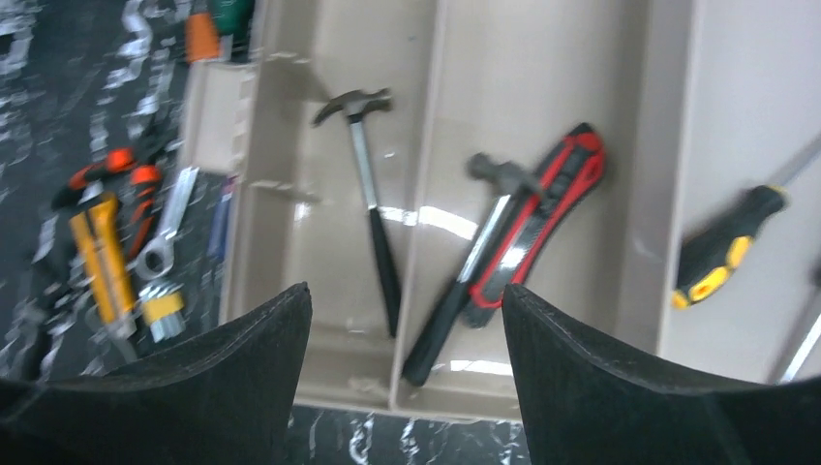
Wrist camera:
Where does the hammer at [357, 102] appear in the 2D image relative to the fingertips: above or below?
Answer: Above
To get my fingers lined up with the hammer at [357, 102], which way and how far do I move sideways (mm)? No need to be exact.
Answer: left 47
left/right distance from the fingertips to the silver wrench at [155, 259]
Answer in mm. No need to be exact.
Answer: left 260
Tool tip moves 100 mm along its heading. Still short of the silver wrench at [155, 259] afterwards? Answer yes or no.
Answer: Yes
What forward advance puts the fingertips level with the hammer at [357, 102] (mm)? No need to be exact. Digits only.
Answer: 284
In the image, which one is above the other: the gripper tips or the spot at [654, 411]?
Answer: The gripper tips
